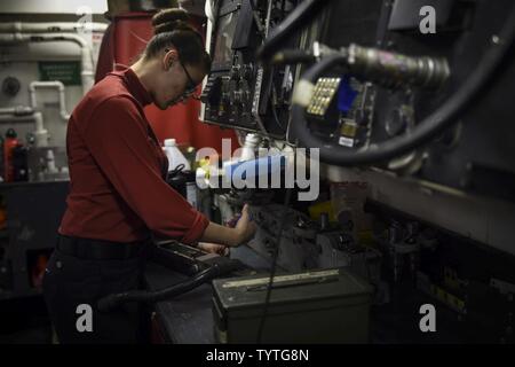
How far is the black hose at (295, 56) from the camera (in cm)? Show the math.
Edge pixels: (271, 58), (315, 58)
Physical size ~ 6.6 cm
Apparent size = 315 - 271 = 44 px
Focal length ~ 470 px
Distance from the camera = focal length * physical size / apparent size = 470 * 6.6 / 44 = 70.5 cm
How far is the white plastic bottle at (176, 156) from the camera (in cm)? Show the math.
Edge pixels: (174, 138), (183, 169)
Physical size ~ 18.1 cm
Apparent size = sqrt((183 - 174)**2 + (169 - 138)**2) = 32 px
Distance from the camera = focal length * physical size / apparent size = 470 * 18.1 / 32 = 265.8 cm
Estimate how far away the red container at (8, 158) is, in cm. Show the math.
Edge pixels: (13, 128), (5, 181)
Physical size ~ 34.2 cm
Apparent size = sqrt((13 - 5)**2 + (181 - 128)**2) = 54 px
Distance from the camera = focal length * physical size / apparent size = 470 * 34.2 / 54 = 297.7 cm
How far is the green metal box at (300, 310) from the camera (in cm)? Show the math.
Edge pixels: (212, 306), (370, 306)
Physical size ~ 33.0 cm
Apparent size = 370 - 212 = 158 px
Distance from the camera = focal length * physical size / apparent size = 470 * 33.0 / 158 = 98.2 cm
